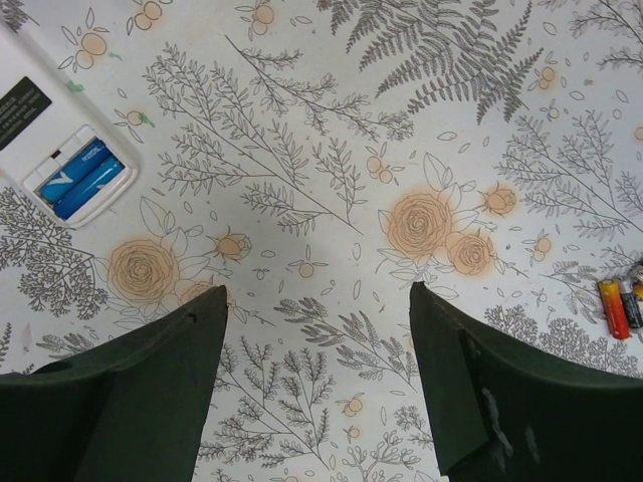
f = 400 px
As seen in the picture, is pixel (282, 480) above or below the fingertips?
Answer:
Below.
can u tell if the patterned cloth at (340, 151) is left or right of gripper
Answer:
Right.
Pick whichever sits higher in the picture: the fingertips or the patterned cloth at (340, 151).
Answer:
The patterned cloth at (340, 151).
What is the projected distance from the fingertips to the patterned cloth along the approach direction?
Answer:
Approximately 11.5 cm.
